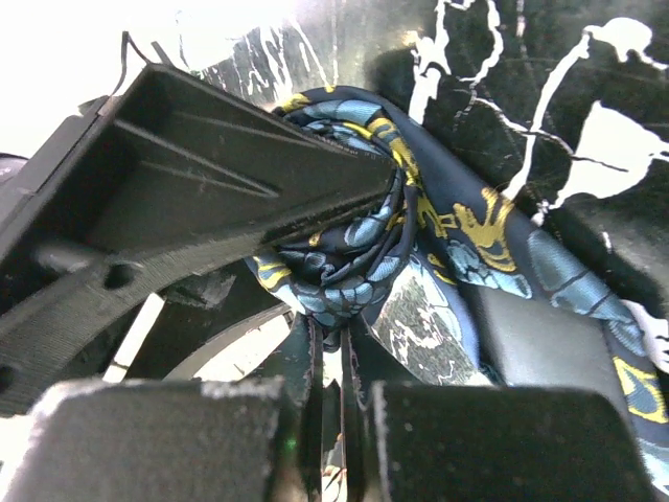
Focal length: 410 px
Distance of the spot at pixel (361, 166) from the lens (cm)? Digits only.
12

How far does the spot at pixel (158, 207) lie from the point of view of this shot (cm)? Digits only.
11

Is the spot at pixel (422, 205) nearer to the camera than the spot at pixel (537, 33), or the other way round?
spot at pixel (537, 33)

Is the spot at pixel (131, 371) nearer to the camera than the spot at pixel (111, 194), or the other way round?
spot at pixel (111, 194)

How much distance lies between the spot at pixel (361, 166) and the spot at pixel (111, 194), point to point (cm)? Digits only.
7

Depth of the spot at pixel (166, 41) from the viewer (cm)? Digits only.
47

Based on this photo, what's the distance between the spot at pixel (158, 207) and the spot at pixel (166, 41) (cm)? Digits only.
45

